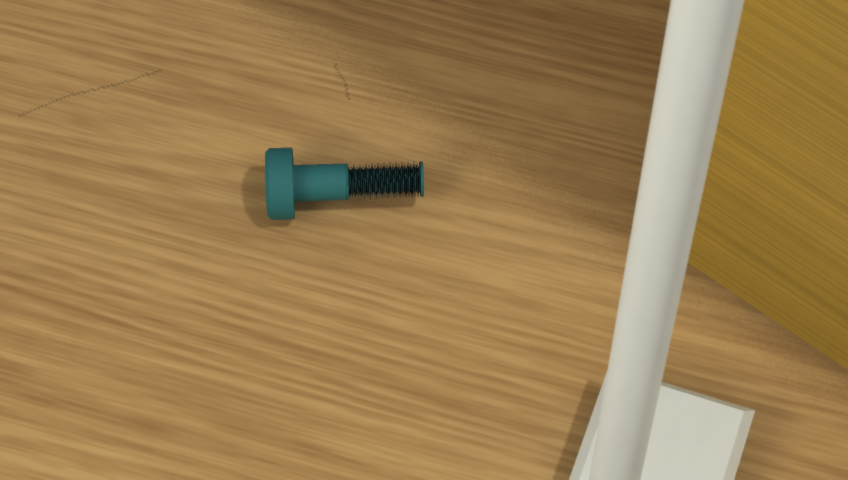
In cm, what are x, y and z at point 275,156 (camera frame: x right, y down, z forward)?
(-3.1, -1.7, 45.5)

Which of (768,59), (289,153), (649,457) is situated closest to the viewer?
(768,59)

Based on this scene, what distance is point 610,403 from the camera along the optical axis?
0.902 feet

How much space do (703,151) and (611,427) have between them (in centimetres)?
6.2

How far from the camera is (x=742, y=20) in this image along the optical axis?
0.390 metres

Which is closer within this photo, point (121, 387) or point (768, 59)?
point (768, 59)

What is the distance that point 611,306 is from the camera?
454 mm

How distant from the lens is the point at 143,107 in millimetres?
480

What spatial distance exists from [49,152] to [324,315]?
7.3 centimetres

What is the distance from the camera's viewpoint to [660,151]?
0.227 meters

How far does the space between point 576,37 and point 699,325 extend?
0.078 metres

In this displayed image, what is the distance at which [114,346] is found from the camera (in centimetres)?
44.8

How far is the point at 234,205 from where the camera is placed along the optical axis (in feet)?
1.530

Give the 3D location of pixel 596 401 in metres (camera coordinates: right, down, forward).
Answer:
(0.034, 0.032, 0.431)

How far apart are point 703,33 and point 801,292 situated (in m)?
0.236

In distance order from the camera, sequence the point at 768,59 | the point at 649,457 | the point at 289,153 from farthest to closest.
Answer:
the point at 289,153
the point at 649,457
the point at 768,59

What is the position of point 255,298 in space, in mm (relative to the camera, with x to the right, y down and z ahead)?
(-35, 12, 454)

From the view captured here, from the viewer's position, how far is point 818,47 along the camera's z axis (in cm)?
38.0

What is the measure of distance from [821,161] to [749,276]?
4.9 centimetres

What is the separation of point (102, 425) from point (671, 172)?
232mm

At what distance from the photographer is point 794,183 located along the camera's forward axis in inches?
16.27

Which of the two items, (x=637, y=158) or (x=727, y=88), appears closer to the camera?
(x=727, y=88)
